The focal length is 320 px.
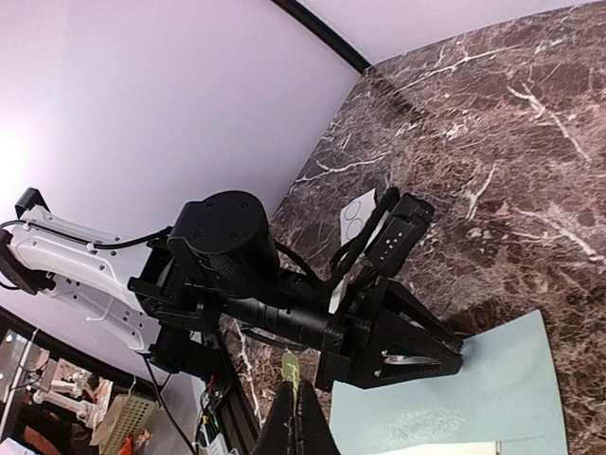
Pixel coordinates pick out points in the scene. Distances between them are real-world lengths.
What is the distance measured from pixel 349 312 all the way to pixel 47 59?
2.556 ft

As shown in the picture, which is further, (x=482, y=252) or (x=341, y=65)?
(x=341, y=65)

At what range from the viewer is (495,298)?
0.747ft

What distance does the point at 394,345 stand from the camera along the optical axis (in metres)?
0.209

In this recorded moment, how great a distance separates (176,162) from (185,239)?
1.691ft

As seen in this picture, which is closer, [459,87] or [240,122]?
[459,87]

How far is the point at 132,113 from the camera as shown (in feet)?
1.993

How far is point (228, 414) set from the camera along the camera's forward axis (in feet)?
1.457

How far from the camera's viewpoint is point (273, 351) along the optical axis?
0.447 metres

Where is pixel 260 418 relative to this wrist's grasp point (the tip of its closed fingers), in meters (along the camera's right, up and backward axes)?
(-0.045, -0.202, -0.289)

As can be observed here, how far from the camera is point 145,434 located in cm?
64.8

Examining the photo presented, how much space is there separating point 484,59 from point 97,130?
0.731 m

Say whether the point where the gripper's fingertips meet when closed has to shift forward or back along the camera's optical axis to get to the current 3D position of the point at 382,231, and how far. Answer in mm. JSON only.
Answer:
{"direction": "forward", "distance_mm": 106}

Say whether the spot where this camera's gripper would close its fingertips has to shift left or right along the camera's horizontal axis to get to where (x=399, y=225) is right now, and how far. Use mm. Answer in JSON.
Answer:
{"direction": "right", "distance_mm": 64}

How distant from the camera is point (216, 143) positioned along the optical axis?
2.266 feet

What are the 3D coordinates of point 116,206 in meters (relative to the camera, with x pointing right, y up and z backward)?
(-0.383, 0.048, -0.629)

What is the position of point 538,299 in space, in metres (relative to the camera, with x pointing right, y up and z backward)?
(0.186, -0.054, -0.195)

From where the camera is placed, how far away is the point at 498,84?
1.093ft

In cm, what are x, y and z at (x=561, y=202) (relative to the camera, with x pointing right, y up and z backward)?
(22.6, 2.2, -21.0)

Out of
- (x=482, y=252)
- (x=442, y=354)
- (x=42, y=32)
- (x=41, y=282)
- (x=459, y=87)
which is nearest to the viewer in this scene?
(x=442, y=354)

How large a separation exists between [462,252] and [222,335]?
1.608 ft

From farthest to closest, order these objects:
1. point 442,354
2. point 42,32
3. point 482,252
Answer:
point 42,32 → point 482,252 → point 442,354

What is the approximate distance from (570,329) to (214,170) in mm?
682

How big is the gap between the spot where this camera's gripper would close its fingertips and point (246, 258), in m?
0.117

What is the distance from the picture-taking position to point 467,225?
0.949 ft

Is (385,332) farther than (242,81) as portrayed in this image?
No

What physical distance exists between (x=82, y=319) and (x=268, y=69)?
2.427ft
